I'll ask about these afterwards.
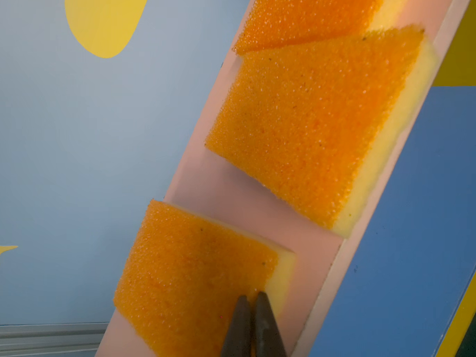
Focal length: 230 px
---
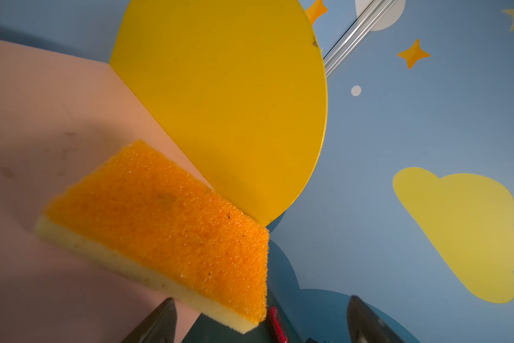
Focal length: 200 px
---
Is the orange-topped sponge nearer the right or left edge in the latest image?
left
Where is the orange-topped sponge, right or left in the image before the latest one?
right
